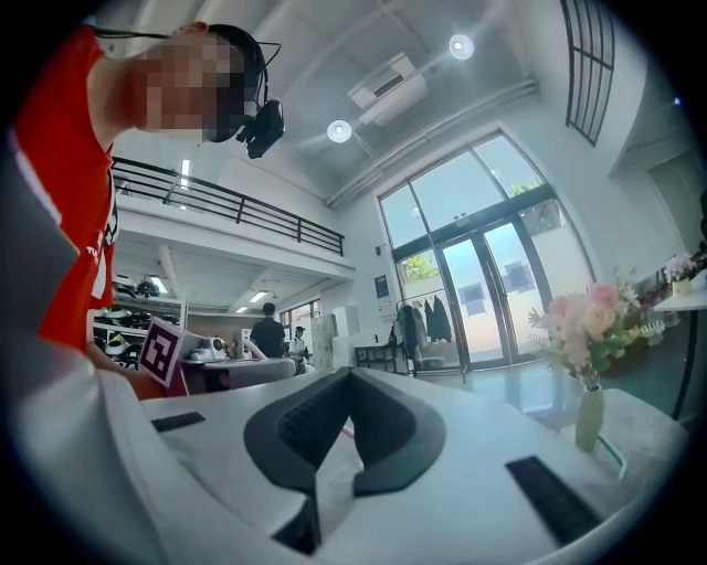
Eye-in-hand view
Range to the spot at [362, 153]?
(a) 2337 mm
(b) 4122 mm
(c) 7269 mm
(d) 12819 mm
(b)
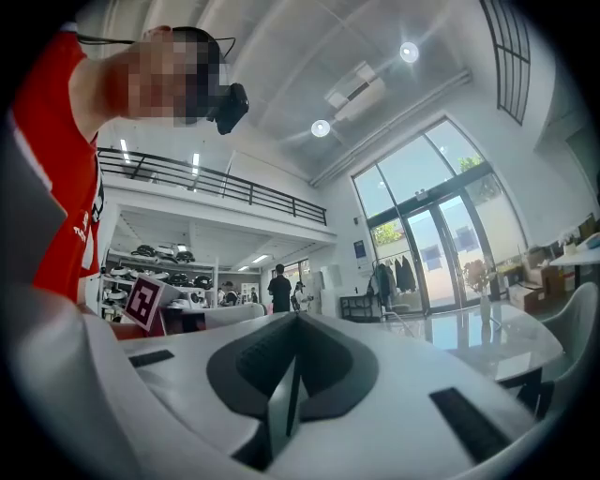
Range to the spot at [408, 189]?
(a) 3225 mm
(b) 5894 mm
(a)
